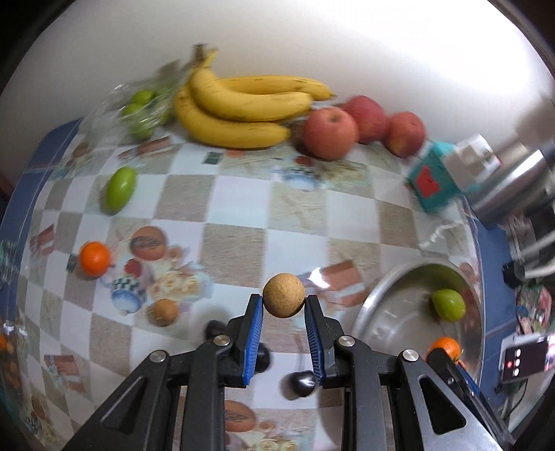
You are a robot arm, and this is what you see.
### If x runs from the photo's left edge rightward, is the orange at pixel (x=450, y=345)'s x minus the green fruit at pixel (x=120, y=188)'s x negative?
no

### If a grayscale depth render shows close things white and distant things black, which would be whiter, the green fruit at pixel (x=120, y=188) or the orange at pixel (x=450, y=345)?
the orange

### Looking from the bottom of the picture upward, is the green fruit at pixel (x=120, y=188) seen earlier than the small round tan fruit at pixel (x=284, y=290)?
no

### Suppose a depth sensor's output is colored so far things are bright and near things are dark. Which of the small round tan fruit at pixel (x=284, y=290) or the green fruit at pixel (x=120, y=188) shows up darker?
the small round tan fruit

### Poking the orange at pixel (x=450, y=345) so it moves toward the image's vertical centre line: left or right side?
right

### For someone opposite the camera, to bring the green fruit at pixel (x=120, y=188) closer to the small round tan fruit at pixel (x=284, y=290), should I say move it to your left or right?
left

